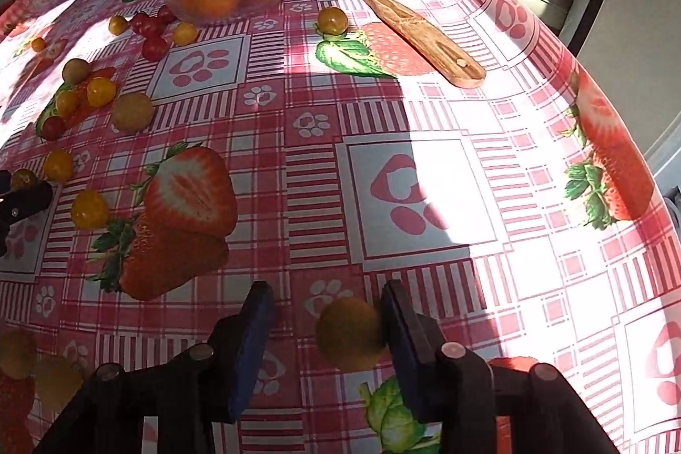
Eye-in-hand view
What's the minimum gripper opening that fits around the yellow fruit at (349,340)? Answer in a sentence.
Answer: The real width of the yellow fruit at (349,340) is roughly 0.023 meters.
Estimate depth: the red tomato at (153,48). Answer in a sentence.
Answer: The z-distance from the camera to the red tomato at (153,48) is 0.203 meters.
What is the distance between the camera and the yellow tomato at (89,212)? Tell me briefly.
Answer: The depth at the yellow tomato at (89,212) is 0.132 meters.
